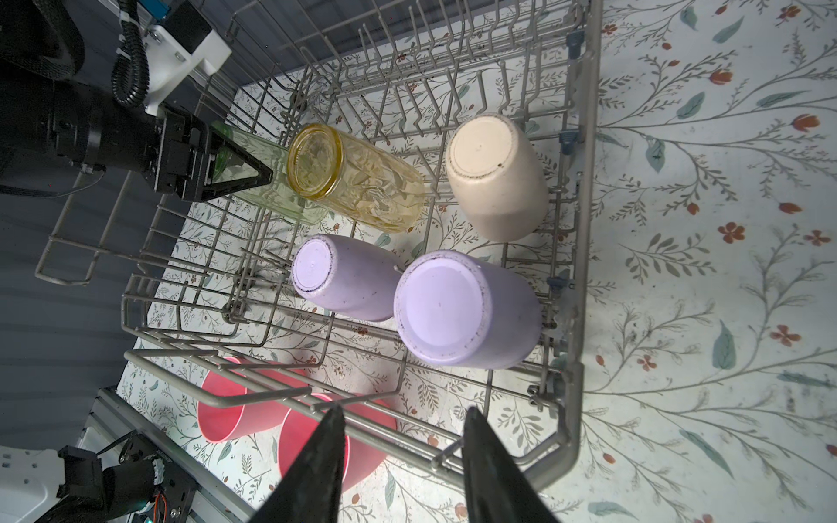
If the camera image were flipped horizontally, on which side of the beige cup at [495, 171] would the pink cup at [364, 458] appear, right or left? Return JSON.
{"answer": "right"}
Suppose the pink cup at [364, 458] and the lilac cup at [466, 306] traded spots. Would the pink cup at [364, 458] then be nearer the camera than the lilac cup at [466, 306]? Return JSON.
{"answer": "yes"}
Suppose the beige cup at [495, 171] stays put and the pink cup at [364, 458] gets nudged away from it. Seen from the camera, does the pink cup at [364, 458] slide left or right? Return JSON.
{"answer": "left"}
